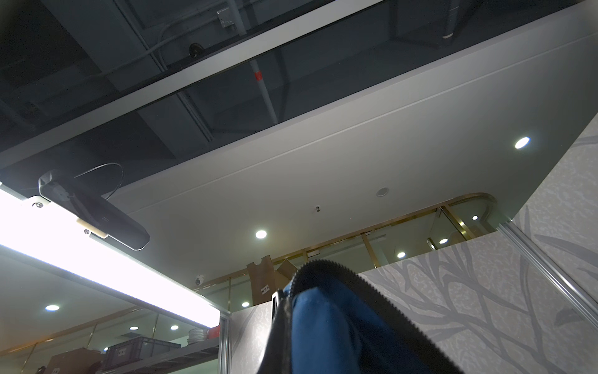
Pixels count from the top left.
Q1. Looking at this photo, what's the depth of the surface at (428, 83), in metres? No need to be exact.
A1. 1.52 metres.

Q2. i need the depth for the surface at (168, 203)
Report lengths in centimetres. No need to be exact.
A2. 185 centimetres.

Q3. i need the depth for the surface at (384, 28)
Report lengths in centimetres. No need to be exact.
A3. 211 centimetres.

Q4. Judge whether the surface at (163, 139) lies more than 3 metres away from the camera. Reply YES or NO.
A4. NO.

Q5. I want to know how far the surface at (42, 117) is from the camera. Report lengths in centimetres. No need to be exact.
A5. 178 centimetres.

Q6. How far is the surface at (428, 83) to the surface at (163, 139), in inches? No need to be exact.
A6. 84 inches.

